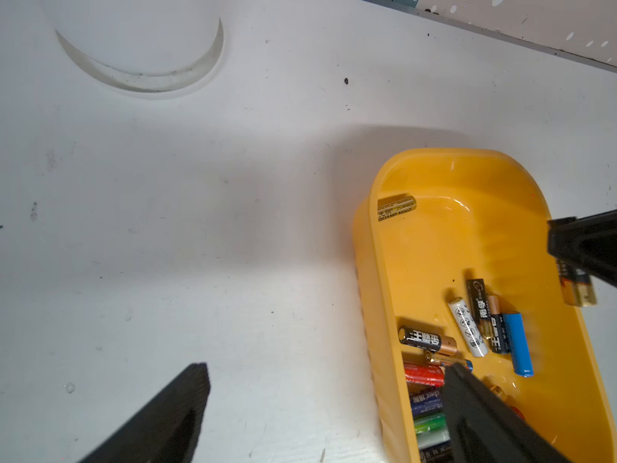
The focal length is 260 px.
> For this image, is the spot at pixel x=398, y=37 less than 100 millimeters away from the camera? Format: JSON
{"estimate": false}
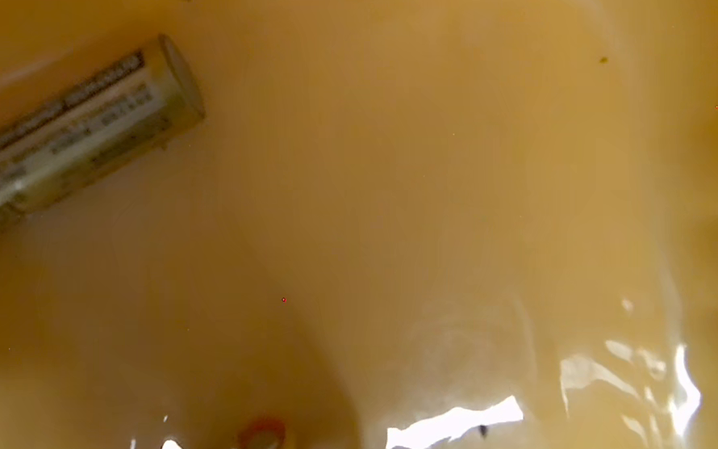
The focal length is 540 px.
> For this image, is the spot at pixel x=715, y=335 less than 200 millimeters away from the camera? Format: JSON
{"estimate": true}
